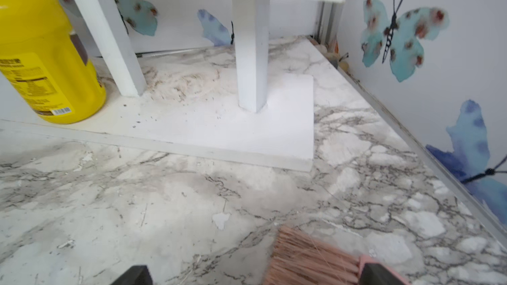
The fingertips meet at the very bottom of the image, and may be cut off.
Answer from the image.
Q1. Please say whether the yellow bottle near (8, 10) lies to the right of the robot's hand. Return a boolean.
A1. False

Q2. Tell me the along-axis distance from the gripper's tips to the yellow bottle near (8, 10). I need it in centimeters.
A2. That'd be 14.2 cm.

